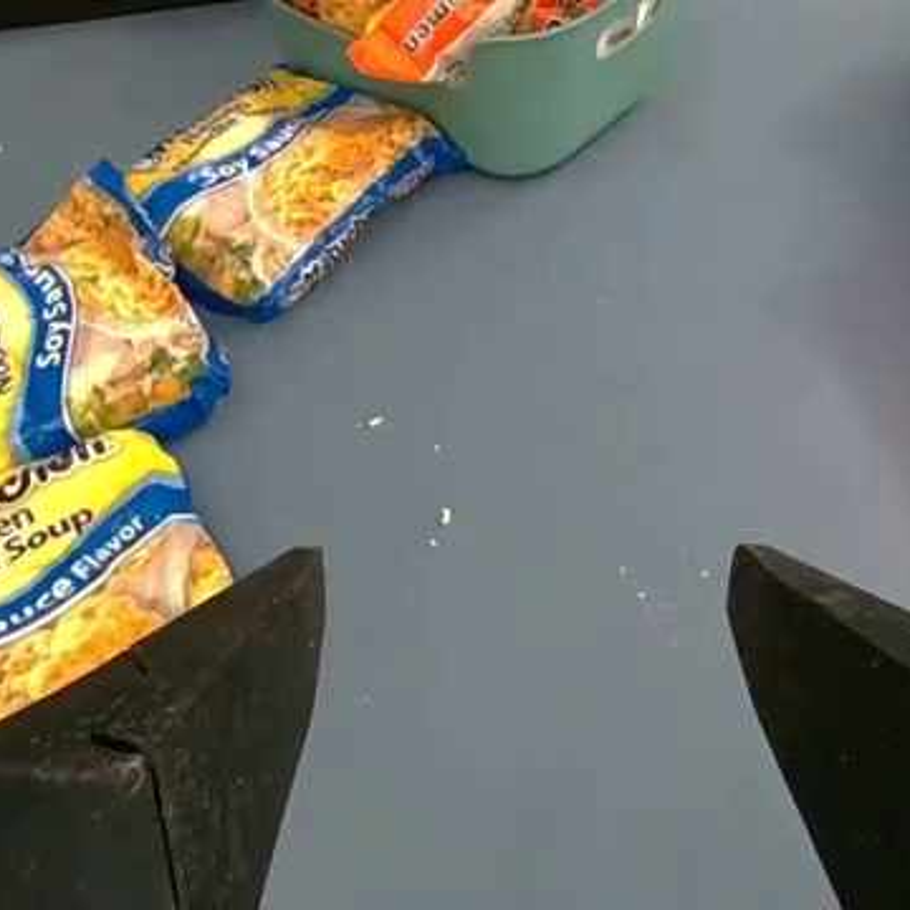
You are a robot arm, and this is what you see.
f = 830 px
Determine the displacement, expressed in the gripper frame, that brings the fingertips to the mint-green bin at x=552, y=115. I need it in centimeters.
2.3 centimeters to the right, 6.7 centimeters up, 28.7 centimeters forward.
